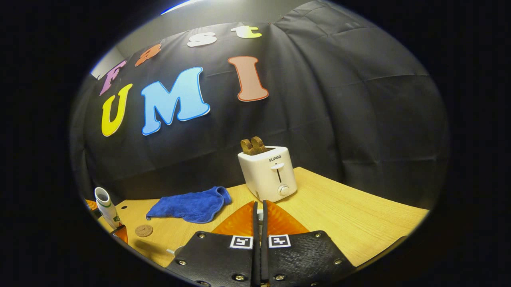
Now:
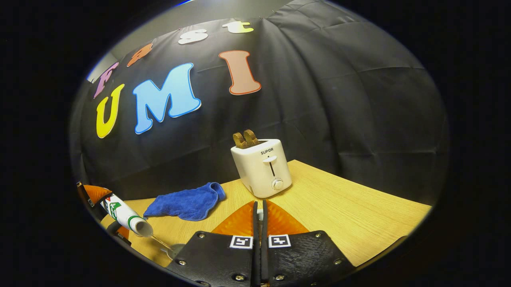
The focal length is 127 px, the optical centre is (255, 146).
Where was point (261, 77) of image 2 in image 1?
[269, 84]
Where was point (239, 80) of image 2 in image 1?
[248, 87]
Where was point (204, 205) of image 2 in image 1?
[210, 208]
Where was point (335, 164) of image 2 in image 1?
[338, 171]
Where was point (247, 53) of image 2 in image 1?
[256, 59]
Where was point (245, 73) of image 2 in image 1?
[254, 80]
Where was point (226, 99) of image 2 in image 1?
[235, 105]
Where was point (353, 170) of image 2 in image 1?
[356, 177]
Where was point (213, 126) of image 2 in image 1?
[221, 132]
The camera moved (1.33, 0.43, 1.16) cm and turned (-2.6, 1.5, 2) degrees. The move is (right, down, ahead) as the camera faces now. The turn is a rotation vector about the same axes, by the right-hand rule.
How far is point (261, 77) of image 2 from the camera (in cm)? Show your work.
In image 1: (269, 84)
Lens distortion: too large to triangulate
Estimated depth ≈ 57.1 cm
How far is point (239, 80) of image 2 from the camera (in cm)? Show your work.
In image 1: (248, 87)
Lens distortion: too large to triangulate
Estimated depth ≈ 53.3 cm
